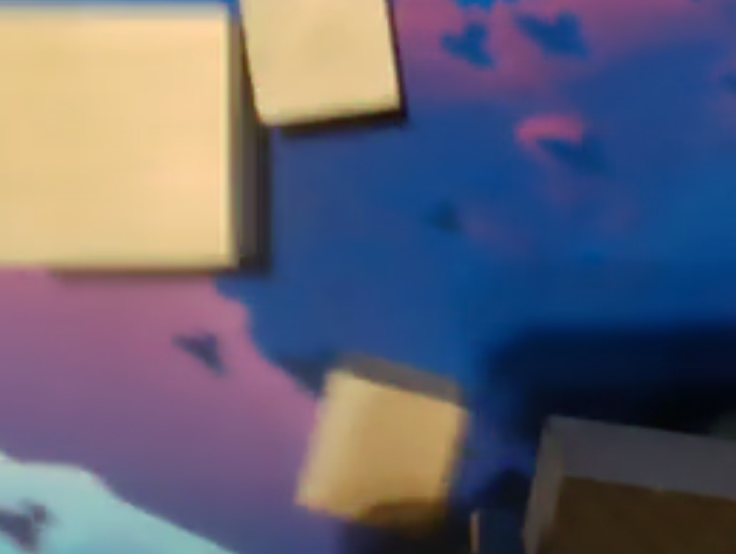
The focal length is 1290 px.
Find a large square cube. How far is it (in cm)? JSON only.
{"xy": [112, 175], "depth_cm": 25.0}
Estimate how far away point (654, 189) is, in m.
0.302
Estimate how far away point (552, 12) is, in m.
0.298
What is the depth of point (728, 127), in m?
0.302
